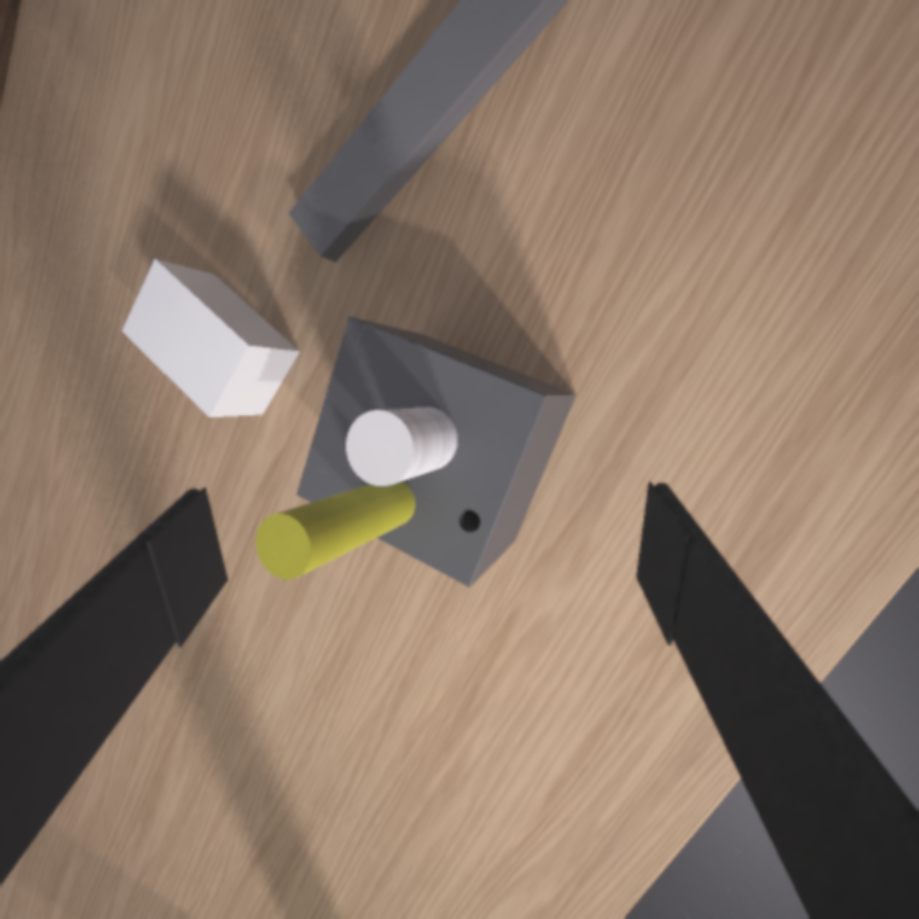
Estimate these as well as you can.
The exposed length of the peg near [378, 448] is 1.4 in.
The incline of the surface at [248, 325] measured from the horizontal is 90°.
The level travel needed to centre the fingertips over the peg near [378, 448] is 1.5 in.
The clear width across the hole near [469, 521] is 0.3 in.
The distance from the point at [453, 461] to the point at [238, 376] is 5.4 in.
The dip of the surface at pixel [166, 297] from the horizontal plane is 0°.
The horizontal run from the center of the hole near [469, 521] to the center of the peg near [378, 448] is 1.3 in.
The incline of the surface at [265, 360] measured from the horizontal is 90°.
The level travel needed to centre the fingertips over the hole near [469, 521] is 1.1 in.
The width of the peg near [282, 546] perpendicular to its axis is 0.7 in.
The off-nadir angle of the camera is 22°.
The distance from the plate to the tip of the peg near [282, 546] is 2.5 in.
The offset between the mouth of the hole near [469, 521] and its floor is 0.7 in.
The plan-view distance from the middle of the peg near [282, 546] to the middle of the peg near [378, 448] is 1.1 in.
